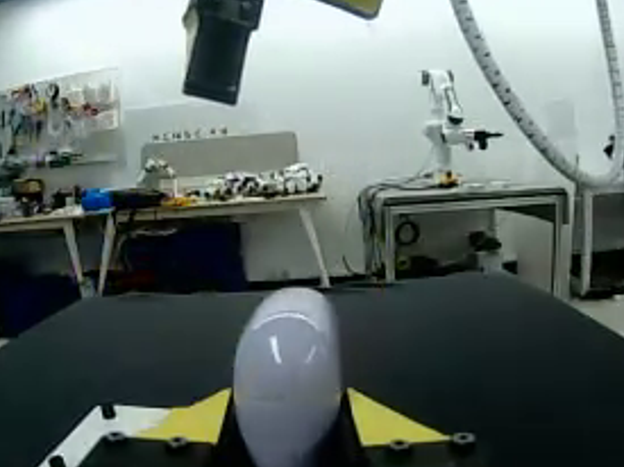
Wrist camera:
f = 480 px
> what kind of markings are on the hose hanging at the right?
it's pale with a row of small dark marks along its length.
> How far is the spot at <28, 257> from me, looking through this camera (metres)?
3.01
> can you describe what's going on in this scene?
it looks like a robotics workshop seen from a gripper, with a smooth pale rounded object in front, yellow pieces on either side of it and a dark flat surface beyond. in the background there are benches with gear on them, a white robot arm on a table and a board of tools on the wall.
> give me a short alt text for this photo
a gripper's view of a pale rounded object over a dark surface, with a robot arm and workbenches behind.
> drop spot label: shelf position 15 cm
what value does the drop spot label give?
the label gives 15 cm.
